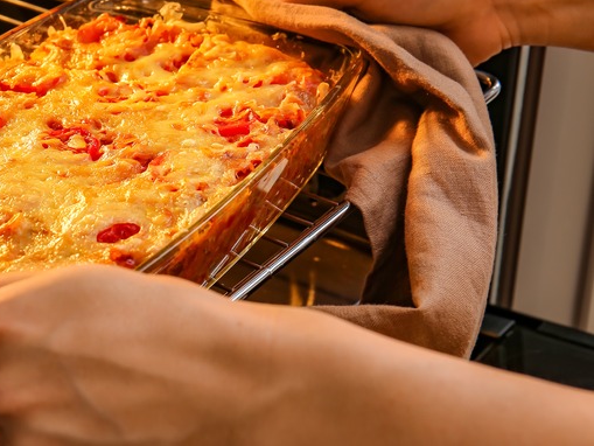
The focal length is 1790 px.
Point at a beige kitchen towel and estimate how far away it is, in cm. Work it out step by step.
Pixel: (409, 174)
Edge pixels: (356, 20), (465, 353)
Size in the image = √((465 − 356)² + (353 − 20)²) = 350 px
Physical size ≈ 19.0 cm
Depth = focal length × physical size ÷ size in the image = 1790 × 19.0 ÷ 350 = 97.2 cm
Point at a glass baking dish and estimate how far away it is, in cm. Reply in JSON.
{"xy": [177, 256], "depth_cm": 88.5}
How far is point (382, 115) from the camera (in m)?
1.025
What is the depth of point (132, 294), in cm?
73.4
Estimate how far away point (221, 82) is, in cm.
103.5
